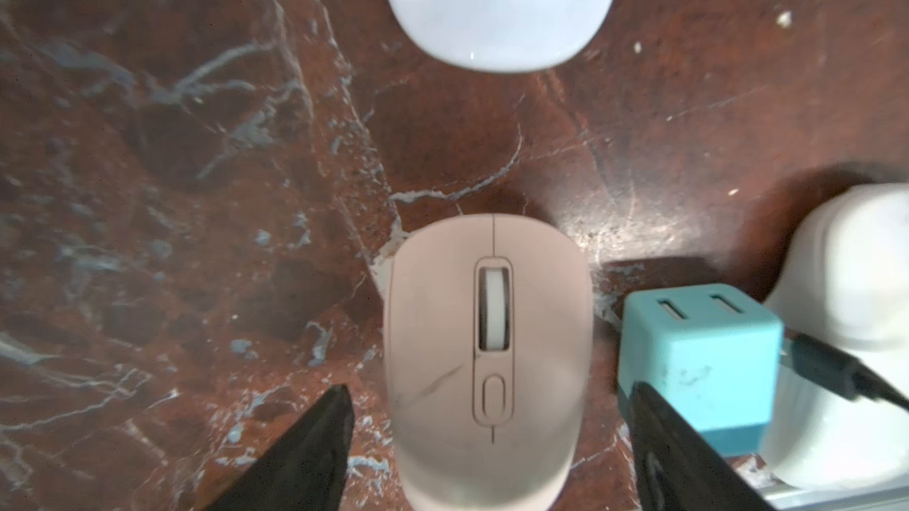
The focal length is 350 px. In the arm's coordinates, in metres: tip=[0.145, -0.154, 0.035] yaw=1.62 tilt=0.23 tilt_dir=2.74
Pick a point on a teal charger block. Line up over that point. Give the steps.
Teal charger block: at (695, 352)
Going straight down, the gripper lands at: (489, 402)
Error right in the picture: about 0.060 m
Error up in the picture: about 0.010 m
Picture right, in the arm's axes = (cos(yaw), sin(yaw)) = (cos(1.62), sin(1.62)) = (-0.049, 0.999)
Picture up, in the arm's axes = (-sin(yaw), cos(yaw)) = (-0.999, -0.049)
Move = error right * picture right + error up * picture up = 0.060 * (-0.049, 0.999) + 0.010 * (-0.999, -0.049) = (-0.013, 0.059) m
New position = tip + move = (0.145, -0.154) + (-0.013, 0.059) = (0.132, -0.095) m
Length of the move = sqrt((-0.013)^2 + 0.059^2) = 0.060 m
Lined up before moving (within 0.02 m)? 0.060 >= 0.02, so no
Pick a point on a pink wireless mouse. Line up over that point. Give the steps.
Pink wireless mouse: at (486, 352)
Going straight down, the gripper lands at: (489, 402)
Error right in the picture: about -0.001 m
Error up in the picture: about 0.018 m
Picture right, in the arm's axes = (cos(yaw), sin(yaw)) = (cos(1.62), sin(1.62)) = (-0.049, 0.999)
Picture up, in the arm's axes = (-sin(yaw), cos(yaw)) = (-0.999, -0.049)
Move = error right * picture right + error up * picture up = -0.001 * (-0.049, 0.999) + 0.018 * (-0.999, -0.049) = (-0.018, -0.002) m
New position = tip + move = (0.145, -0.154) + (-0.018, -0.002) = (0.127, -0.156) m
Length of the move = sqrt((-0.018)^2 + (-0.002)^2) = 0.018 m
Lined up before moving (within 0.02 m)? 0.018 < 0.02, so yes
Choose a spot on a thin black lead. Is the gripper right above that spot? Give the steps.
Thin black lead: at (834, 371)
Going straight down, the gripper lands at: (489, 402)
Error right in the picture: about 0.095 m
Error up in the picture: about 0.007 m
Picture right, in the arm's axes = (cos(yaw), sin(yaw)) = (cos(1.62), sin(1.62)) = (-0.049, 0.999)
Picture up, in the arm's axes = (-sin(yaw), cos(yaw)) = (-0.999, -0.049)
Move = error right * picture right + error up * picture up = 0.095 * (-0.049, 0.999) + 0.007 * (-0.999, -0.049) = (-0.012, 0.095) m
New position = tip + move = (0.145, -0.154) + (-0.012, 0.095) = (0.133, -0.059) m
Length of the move = sqrt((-0.012)^2 + 0.095^2) = 0.096 m
Lined up (within 0.02 m)? 0.096 >= 0.02, so no
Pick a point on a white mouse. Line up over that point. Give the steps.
White mouse: at (877, 325)
Going straight down, the gripper lands at: (489, 402)
Error right in the picture: about 0.113 m
Error up in the picture: about 0.015 m
Picture right, in the arm's axes = (cos(yaw), sin(yaw)) = (cos(1.62), sin(1.62)) = (-0.049, 0.999)
Picture up, in the arm's axes = (-sin(yaw), cos(yaw)) = (-0.999, -0.049)
Move = error right * picture right + error up * picture up = 0.113 * (-0.049, 0.999) + 0.015 * (-0.999, -0.049) = (-0.021, 0.112) m
New position = tip + move = (0.145, -0.154) + (-0.021, 0.112) = (0.124, -0.042) m
Length of the move = sqrt((-0.021)^2 + 0.112^2) = 0.114 m
Lined up before moving (within 0.02 m)? 0.114 >= 0.02, so no
